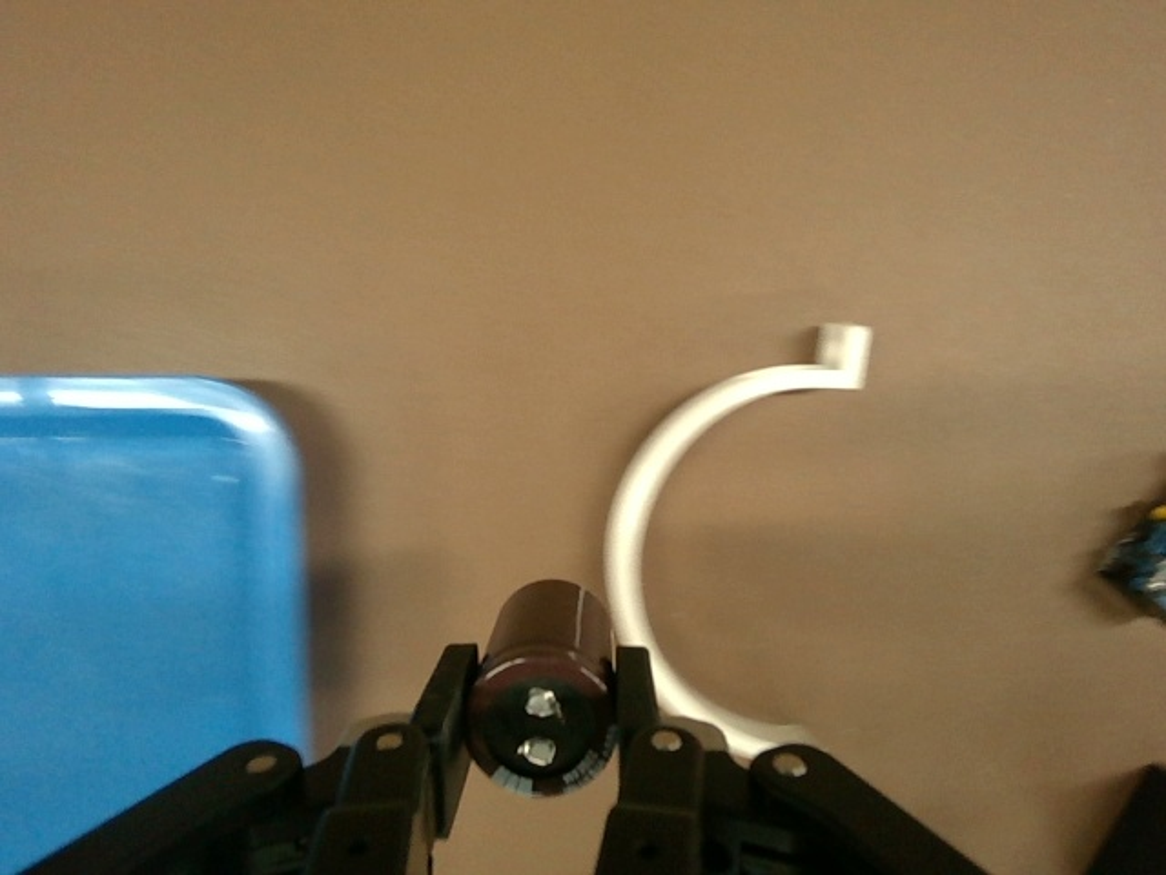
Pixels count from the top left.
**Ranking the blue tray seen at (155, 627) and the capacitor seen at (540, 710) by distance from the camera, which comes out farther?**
The blue tray

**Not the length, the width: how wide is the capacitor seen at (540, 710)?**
3 centimetres

